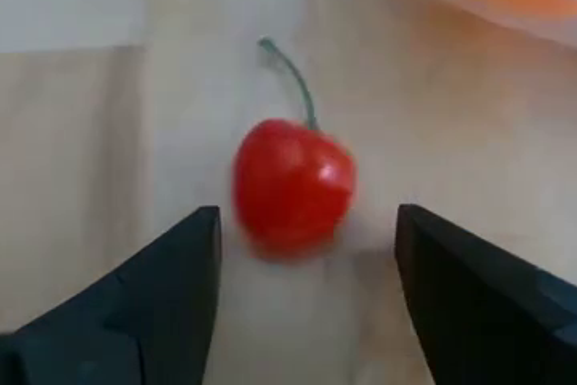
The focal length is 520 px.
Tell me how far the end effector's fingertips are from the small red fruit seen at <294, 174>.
1.2 cm.
